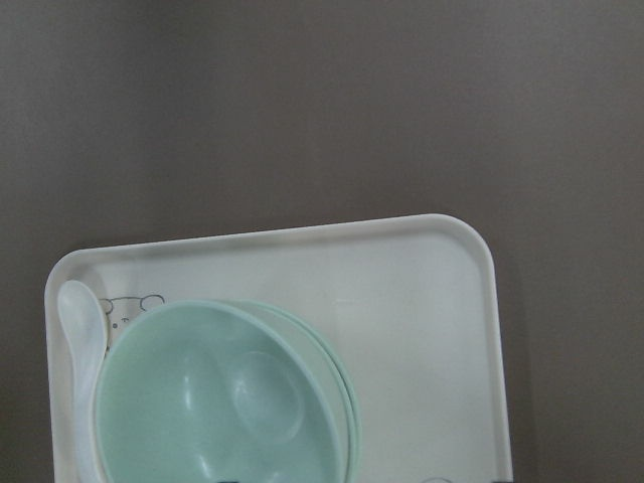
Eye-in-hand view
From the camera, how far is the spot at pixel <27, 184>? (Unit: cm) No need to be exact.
35 cm
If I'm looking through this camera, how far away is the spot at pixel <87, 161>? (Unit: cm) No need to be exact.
34 cm
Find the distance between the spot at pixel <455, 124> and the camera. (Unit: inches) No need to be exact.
11 in
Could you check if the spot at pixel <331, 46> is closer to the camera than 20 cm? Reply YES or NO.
NO
